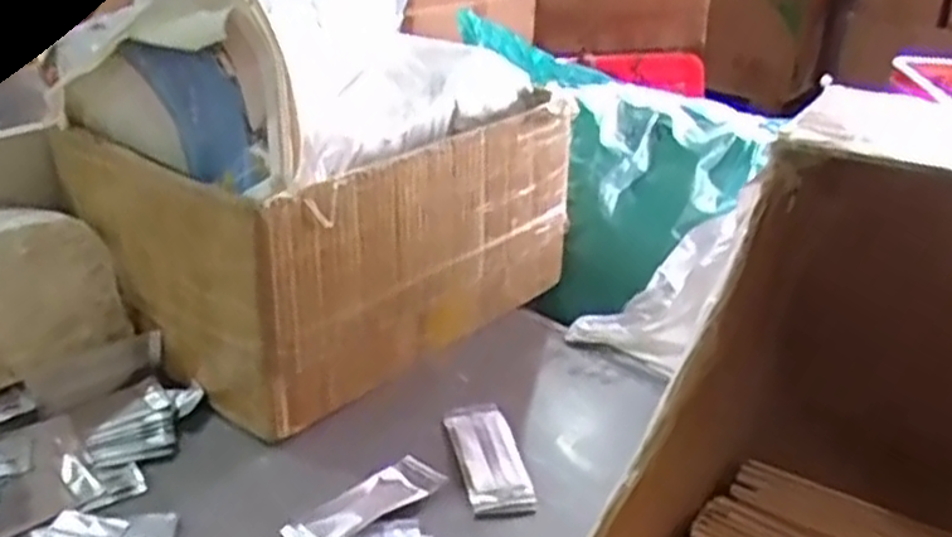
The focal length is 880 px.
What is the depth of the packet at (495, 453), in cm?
70.8
